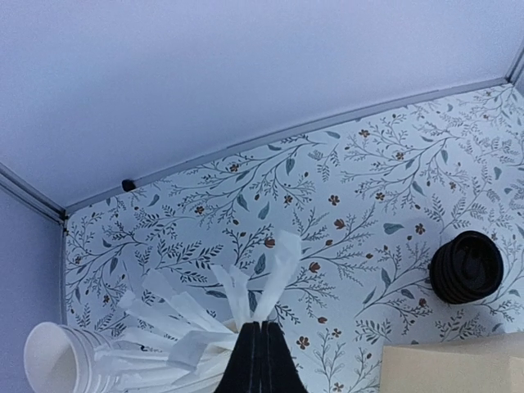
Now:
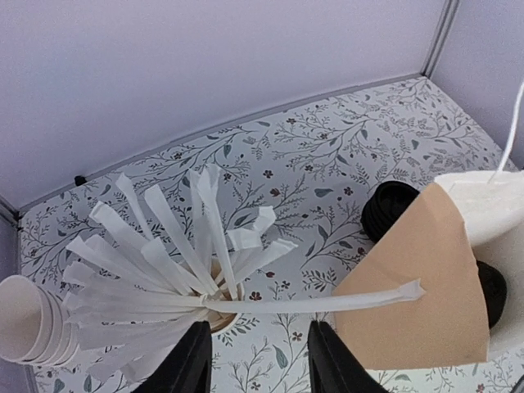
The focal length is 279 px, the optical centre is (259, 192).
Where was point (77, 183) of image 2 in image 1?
[124, 188]
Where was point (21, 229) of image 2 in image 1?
[67, 232]
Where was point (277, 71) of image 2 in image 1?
[351, 74]
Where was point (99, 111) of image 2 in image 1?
[144, 118]
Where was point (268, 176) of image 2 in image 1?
[334, 203]
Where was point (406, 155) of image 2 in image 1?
[487, 186]
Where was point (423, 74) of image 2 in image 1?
[509, 79]
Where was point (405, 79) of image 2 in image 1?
[490, 86]
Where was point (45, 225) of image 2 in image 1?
[90, 232]
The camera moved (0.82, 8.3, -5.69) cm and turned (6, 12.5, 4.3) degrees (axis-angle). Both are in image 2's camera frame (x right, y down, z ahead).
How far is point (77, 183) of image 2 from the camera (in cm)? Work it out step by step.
Match in image 1: (124, 188)
Lens distortion: too large to triangulate
Depth by eye ≈ 49.0 cm
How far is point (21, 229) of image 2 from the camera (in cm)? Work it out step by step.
Match in image 1: (67, 232)
Lens distortion: too large to triangulate
Depth by eye ≈ 42.0 cm
